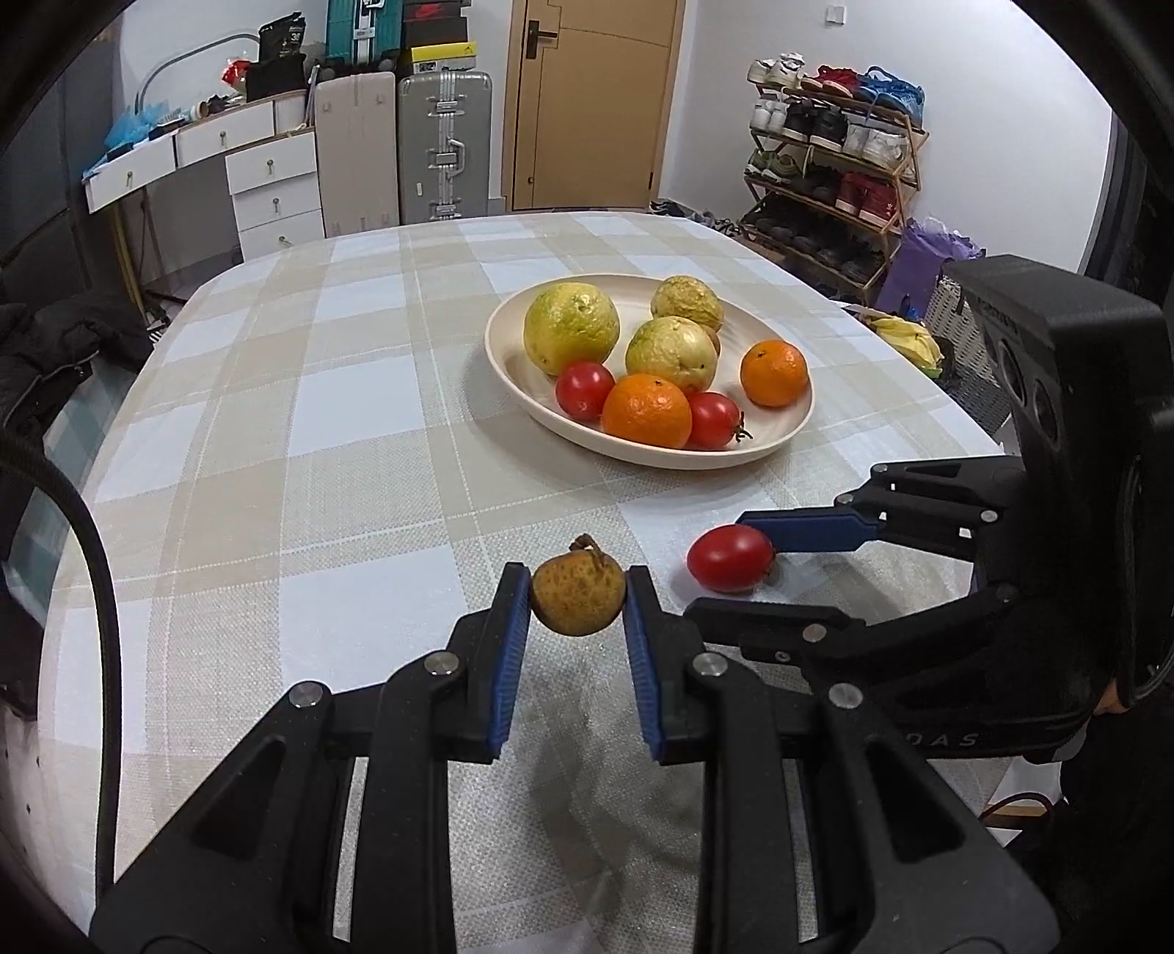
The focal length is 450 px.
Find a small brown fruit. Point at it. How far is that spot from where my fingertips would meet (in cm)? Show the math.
Where the fingertips would meet: pixel (575, 579), depth ~ 13.1 cm
Small brown fruit: pixel (578, 593), depth ~ 10.1 cm
Forward = object depth - fingertip depth = 10.1 - 13.1 = -3.0 cm
Right of the fingertips ~ 0.1 cm
Down from the fingertips ~ -0.4 cm
Total distance = sqrt(forward**2 + right**2 + down**2) = sqrt((-3.0)**2 + 0.1**2 + (-0.4)**2) = 3.0 cm
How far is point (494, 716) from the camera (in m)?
0.065
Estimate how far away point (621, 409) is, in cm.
22.9
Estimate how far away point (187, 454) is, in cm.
21.7
